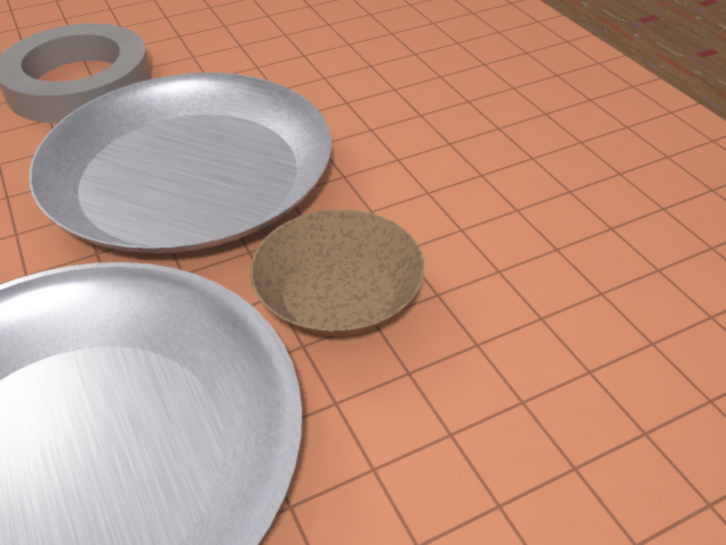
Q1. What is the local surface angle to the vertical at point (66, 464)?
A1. approximately 90°

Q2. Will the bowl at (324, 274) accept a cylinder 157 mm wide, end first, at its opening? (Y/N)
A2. N

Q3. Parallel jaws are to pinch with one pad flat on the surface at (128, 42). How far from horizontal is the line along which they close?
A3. approximately 90°

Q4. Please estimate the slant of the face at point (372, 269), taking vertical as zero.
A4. approximately 89°

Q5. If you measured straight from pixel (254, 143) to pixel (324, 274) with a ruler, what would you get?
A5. approximately 146 mm

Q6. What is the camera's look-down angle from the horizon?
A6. approximately 44°

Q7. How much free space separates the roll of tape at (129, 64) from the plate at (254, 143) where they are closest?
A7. approximately 18 mm

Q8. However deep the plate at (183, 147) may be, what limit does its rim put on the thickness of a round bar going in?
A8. approximately 194 mm

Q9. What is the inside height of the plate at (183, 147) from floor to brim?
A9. approximately 21 mm

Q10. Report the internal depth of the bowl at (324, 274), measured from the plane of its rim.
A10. approximately 21 mm

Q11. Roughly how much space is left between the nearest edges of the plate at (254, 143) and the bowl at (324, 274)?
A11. approximately 10 mm

